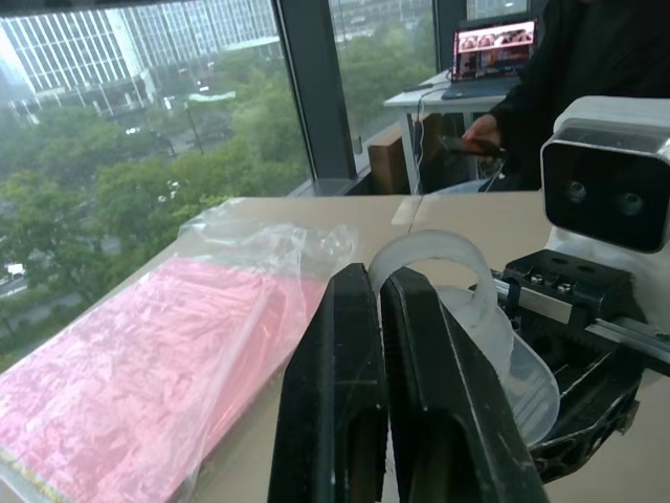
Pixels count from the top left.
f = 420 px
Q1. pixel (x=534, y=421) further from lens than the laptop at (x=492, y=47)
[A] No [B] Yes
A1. A

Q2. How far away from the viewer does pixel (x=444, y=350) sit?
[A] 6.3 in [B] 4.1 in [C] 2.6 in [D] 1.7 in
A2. C

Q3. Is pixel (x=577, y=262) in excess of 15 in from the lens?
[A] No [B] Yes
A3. A

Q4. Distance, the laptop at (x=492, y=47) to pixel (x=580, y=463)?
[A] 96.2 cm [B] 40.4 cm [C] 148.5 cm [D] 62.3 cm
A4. C

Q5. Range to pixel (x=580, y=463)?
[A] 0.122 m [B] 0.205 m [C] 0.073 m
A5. A

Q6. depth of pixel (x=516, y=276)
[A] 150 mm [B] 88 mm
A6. A

